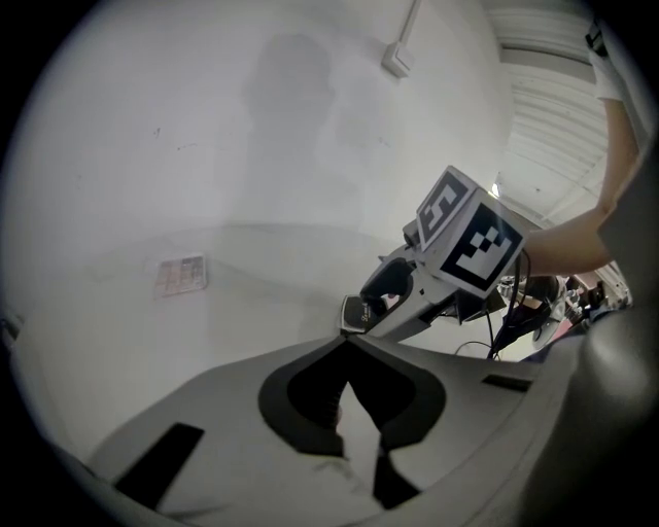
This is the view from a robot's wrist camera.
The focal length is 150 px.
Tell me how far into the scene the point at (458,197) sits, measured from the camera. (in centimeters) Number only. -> 8.7
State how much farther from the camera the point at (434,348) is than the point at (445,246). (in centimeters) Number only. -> 11.9
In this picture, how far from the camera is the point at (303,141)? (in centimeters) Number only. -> 31.7
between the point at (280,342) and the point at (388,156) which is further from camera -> point at (388,156)
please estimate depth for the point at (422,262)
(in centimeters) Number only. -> 13.7
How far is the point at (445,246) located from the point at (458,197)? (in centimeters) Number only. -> 3.7
